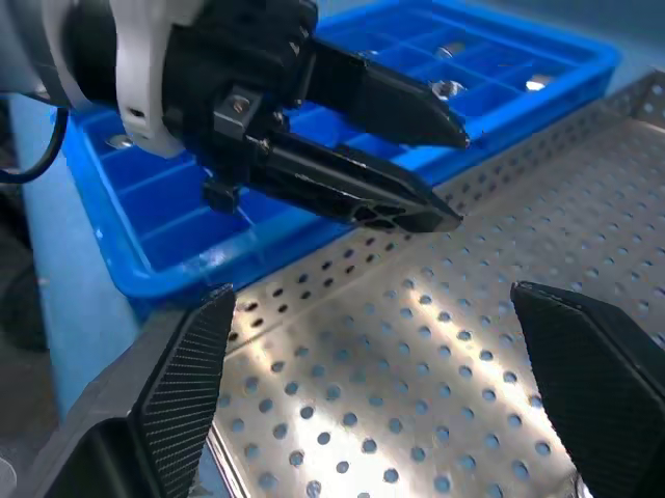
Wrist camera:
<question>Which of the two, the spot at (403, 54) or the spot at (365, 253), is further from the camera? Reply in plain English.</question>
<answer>The more distant is the spot at (403, 54).</answer>
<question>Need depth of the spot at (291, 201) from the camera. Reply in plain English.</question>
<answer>14.6 centimeters.</answer>
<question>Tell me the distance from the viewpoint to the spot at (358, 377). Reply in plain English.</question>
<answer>Approximately 21.4 centimeters.</answer>
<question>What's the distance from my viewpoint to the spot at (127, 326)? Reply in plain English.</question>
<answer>About 24.5 centimeters.</answer>
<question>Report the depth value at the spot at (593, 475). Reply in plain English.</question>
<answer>Looks like 7.1 centimeters.</answer>
